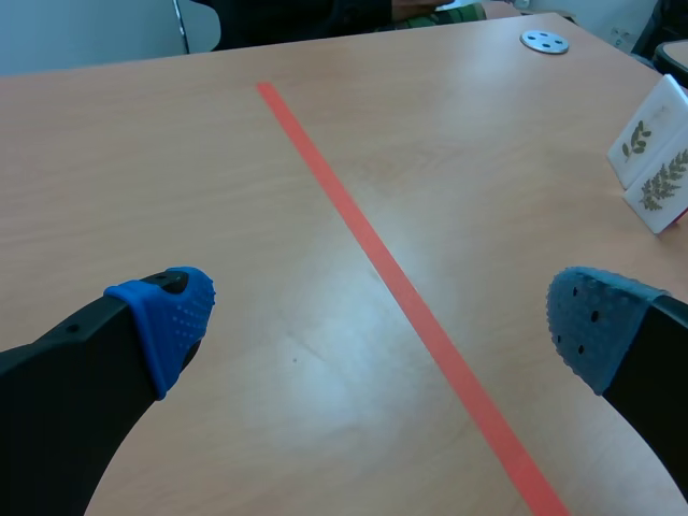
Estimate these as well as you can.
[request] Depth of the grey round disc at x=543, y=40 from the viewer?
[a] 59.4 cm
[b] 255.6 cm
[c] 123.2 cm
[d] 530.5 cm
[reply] [a] 59.4 cm
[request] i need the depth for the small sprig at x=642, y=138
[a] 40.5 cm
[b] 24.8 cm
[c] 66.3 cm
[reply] [a] 40.5 cm
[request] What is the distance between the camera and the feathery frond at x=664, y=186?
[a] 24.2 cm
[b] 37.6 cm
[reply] [b] 37.6 cm
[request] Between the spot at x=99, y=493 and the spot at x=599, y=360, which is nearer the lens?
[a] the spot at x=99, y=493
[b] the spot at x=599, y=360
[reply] [b] the spot at x=599, y=360
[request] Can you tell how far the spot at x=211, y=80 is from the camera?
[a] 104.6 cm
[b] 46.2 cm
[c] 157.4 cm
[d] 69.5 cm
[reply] [b] 46.2 cm
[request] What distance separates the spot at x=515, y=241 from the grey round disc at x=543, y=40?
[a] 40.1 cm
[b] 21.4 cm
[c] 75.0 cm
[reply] [a] 40.1 cm
